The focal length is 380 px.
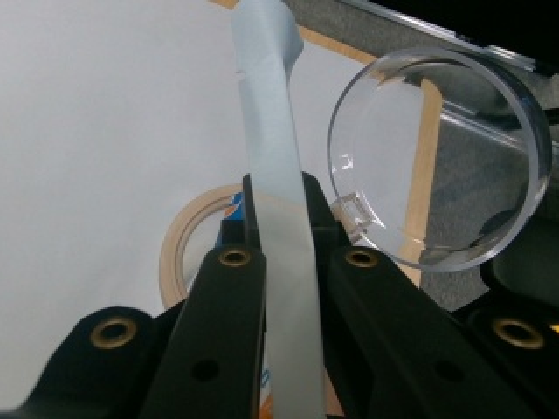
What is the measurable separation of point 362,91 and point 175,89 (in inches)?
7.95

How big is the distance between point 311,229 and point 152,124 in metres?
0.235

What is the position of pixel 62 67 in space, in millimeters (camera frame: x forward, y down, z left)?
(288, -114, 173)

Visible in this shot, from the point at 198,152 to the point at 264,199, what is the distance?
0.209 metres

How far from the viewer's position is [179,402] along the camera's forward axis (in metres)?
0.046

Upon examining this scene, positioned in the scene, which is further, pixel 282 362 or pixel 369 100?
pixel 369 100

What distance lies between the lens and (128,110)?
28.7 centimetres

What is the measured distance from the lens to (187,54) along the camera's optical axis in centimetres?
32.3

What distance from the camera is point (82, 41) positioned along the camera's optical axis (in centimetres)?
30.3

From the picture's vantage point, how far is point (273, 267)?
86 mm

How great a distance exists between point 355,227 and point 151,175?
16.5 cm

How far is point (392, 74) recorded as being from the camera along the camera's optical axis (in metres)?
0.144

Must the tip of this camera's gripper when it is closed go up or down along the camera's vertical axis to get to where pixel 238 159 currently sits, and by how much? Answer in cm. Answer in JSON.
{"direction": "up", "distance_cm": 4.1}

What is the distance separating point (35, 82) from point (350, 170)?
25.6cm

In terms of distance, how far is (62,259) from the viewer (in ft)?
0.763

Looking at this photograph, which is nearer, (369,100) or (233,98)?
(369,100)

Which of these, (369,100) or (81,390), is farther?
(369,100)

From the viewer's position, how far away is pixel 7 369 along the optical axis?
202 mm

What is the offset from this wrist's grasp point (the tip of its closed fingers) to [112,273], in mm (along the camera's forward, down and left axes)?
(125, 39, 109)

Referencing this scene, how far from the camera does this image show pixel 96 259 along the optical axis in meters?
0.238

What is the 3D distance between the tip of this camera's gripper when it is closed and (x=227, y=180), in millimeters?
179

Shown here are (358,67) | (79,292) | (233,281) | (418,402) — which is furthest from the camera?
(358,67)

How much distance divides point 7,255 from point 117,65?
171 millimetres

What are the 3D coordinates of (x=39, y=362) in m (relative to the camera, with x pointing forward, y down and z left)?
(0.208, 0.088, 0.139)

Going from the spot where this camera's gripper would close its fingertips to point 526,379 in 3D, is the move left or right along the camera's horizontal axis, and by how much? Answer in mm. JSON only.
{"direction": "right", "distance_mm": 32}

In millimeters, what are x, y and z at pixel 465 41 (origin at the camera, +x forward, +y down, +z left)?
(1411, -608, -667)

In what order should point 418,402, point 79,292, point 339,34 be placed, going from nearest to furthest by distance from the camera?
point 418,402, point 79,292, point 339,34
